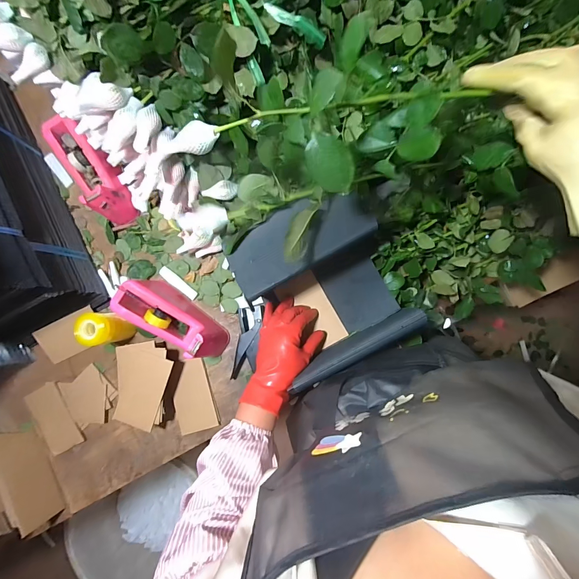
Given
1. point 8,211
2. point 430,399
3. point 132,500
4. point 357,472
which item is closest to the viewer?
point 357,472

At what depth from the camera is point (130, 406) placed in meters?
0.59

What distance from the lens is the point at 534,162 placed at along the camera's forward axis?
0.986 ft

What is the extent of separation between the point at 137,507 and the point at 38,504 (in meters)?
0.84

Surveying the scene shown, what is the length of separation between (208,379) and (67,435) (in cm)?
33.0

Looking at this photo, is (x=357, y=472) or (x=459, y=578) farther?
(x=357, y=472)

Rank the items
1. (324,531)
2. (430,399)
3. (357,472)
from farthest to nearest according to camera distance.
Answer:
(430,399) → (357,472) → (324,531)

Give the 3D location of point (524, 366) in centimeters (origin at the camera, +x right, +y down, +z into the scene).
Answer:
(20.6, 6.7, 27.2)

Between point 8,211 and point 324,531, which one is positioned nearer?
point 324,531

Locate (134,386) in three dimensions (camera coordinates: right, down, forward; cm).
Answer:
(-29.7, 18.6, 59.5)

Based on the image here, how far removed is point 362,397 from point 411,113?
338 millimetres

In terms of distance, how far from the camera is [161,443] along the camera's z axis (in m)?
0.64

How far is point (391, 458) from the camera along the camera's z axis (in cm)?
23.1

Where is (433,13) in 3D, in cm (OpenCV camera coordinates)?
(24.6, -47.1, 53.0)

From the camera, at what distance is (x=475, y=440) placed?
213mm

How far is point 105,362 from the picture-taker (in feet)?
2.19

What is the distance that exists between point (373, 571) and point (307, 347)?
1.081 ft

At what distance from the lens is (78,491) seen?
0.66 metres

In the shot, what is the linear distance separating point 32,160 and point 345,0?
2.176ft

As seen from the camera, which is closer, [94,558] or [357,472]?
[357,472]

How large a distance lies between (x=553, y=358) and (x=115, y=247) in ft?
5.39

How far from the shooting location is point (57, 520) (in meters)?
0.67

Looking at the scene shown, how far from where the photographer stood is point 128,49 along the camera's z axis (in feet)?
1.37
